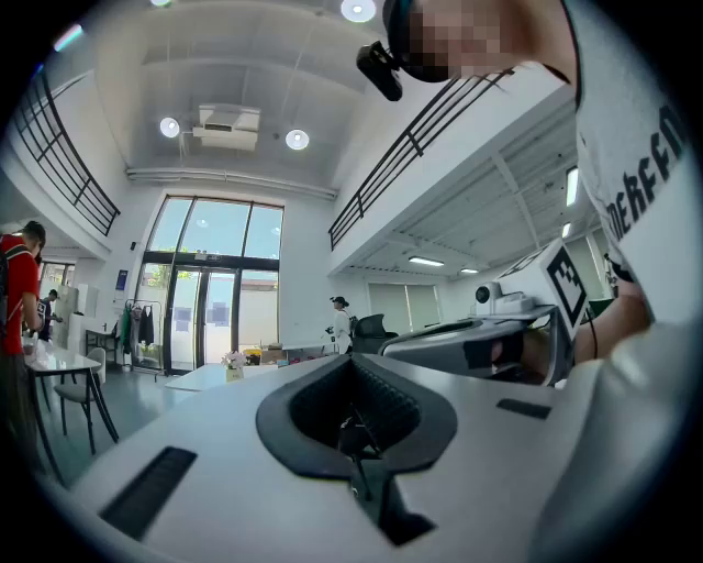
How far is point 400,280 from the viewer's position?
506.5 cm

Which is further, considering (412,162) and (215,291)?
(215,291)

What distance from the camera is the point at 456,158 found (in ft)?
4.04

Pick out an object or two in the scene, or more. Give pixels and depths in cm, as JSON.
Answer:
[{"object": "table", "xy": [209, 377], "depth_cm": 82.8}]

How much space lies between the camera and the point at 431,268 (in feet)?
15.82

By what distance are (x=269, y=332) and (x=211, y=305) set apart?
1440 millimetres

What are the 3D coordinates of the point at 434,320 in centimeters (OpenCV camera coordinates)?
(306.1, 149.4, 538.4)

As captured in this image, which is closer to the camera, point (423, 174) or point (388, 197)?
point (423, 174)

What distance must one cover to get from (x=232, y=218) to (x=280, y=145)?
85.62 inches

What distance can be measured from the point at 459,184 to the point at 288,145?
3.55 metres

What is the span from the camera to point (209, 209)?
3.32m

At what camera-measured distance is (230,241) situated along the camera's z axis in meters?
3.44

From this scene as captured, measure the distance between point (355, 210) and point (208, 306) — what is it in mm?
3786

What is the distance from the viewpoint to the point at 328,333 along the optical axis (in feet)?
11.67

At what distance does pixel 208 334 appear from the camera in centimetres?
279.5

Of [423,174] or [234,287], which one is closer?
[423,174]

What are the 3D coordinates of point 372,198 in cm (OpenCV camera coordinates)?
(43.7, -141.0, 272.9)

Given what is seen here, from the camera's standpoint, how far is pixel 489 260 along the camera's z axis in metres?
4.14
